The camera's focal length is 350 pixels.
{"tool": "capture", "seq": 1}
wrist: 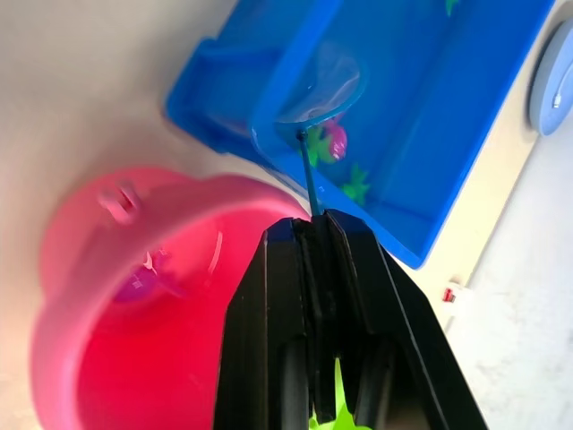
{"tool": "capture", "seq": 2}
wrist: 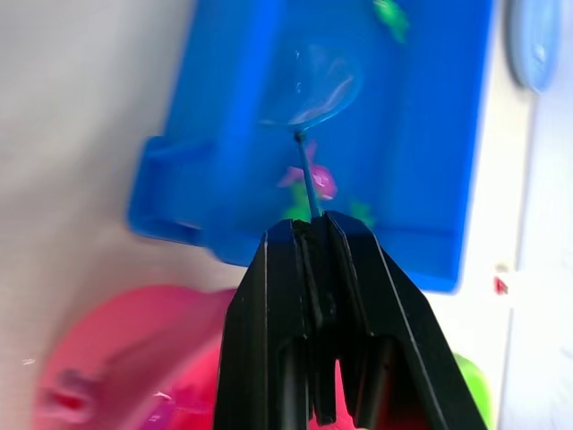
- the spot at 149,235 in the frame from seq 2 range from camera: 6.2 in
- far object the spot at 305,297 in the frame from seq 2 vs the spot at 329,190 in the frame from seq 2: the spot at 329,190 in the frame from seq 2
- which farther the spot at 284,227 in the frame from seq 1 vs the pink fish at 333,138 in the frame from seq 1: the pink fish at 333,138 in the frame from seq 1
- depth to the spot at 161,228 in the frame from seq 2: 6.3 in
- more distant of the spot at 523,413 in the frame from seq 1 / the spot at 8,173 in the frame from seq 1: the spot at 523,413 in the frame from seq 1
